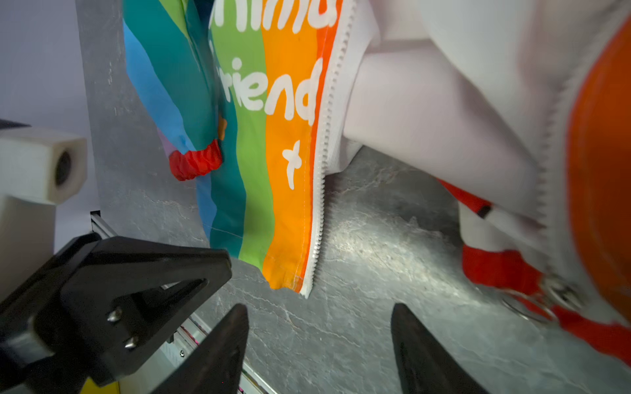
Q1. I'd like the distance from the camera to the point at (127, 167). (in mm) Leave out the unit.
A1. 371

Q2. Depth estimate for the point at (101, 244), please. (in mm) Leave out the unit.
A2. 146

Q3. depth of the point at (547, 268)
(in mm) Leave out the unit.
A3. 78

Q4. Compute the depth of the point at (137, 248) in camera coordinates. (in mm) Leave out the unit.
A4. 147

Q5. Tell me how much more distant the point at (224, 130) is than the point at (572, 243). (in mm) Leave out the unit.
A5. 111

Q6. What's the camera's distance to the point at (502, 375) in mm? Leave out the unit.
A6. 113

